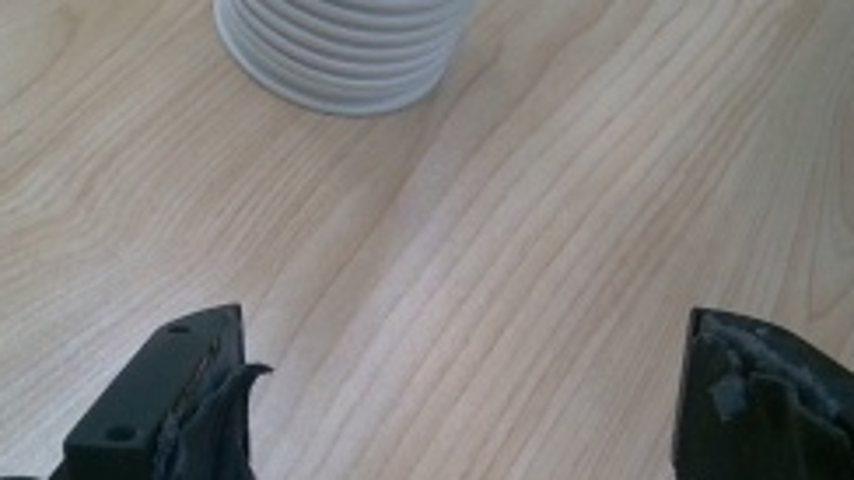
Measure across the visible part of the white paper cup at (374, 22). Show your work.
Physical size ≈ 6.8 cm
Opposite edges: (218, 22), (463, 22)
Size in pixels = 463 − 218 = 245 px
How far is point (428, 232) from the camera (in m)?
0.208
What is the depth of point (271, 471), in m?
0.168
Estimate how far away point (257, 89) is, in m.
0.215
